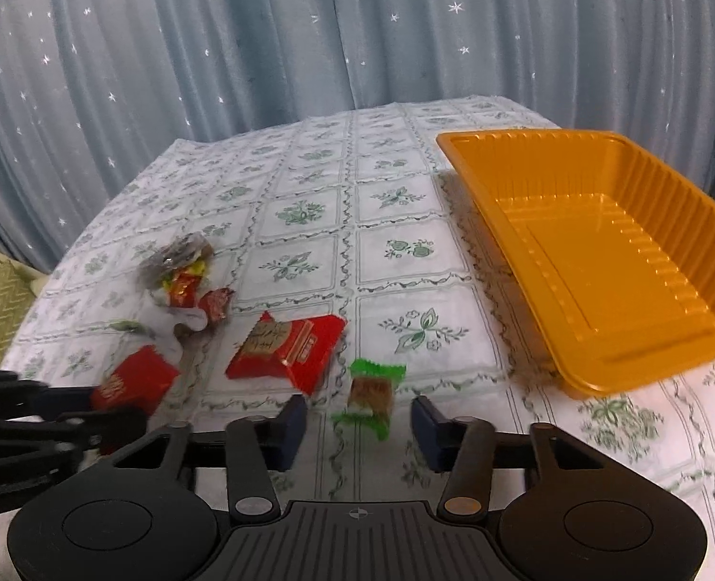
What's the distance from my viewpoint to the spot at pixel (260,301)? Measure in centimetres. 26.8
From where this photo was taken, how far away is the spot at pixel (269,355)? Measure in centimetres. 18.6
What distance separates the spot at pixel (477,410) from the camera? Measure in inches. 6.6
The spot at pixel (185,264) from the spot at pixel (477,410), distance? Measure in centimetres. 27.2
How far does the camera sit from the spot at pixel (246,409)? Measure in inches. 7.7
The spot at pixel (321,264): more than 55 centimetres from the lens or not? no
